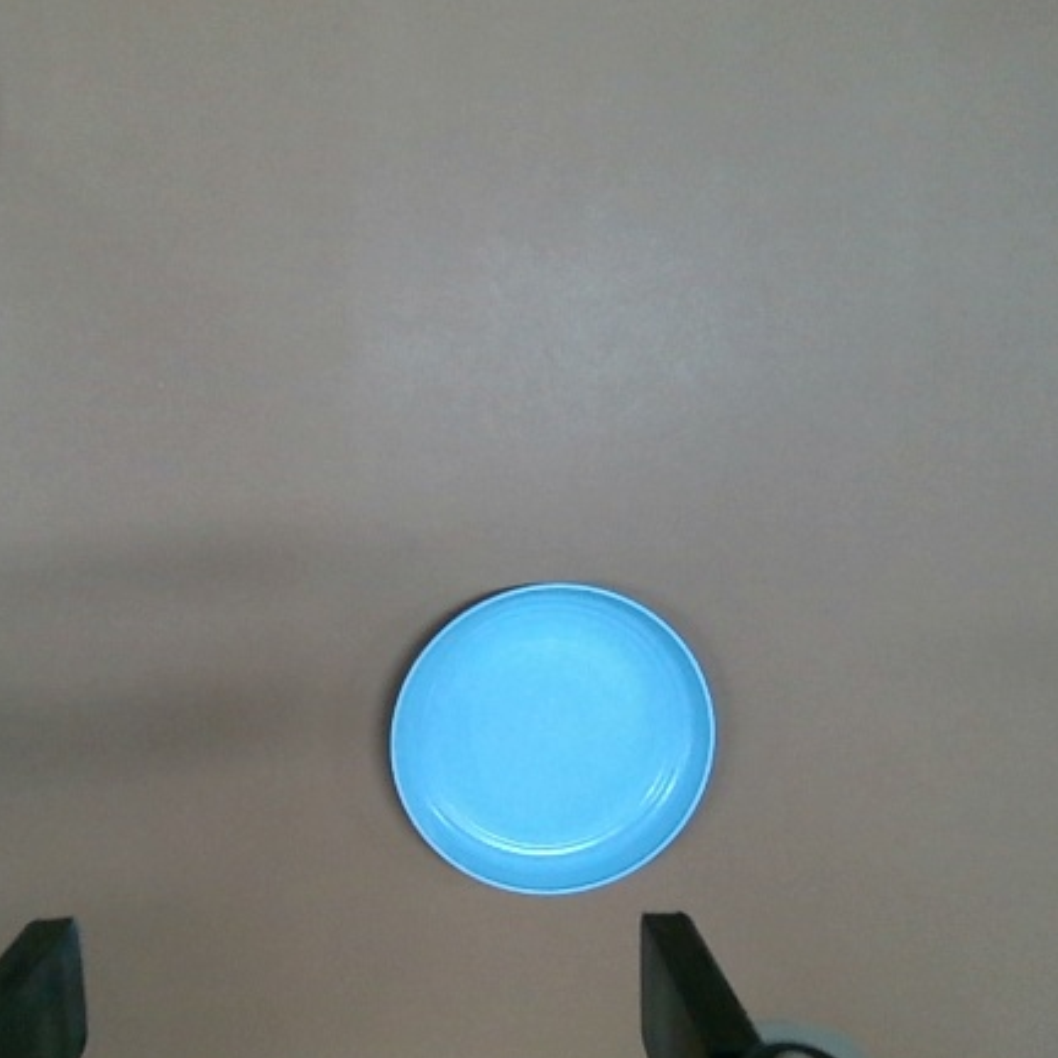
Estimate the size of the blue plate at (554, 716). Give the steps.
True span ~ 19.6 cm
Edges: (393, 738), (713, 738)
Span in pixels = 713 - 393 = 320 px
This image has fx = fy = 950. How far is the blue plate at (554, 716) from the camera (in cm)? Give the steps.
Depth = focal length * true span / span in pixels = 950 * 19.6 / 320 = 58.2 cm
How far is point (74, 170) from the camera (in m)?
0.534
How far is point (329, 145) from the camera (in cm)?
53.6
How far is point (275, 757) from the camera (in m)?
0.595
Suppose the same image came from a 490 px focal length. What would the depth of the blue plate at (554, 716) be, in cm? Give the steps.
Depth = focal length * true span / span in pixels = 490 * 19.6 / 320 = 30.0 cm
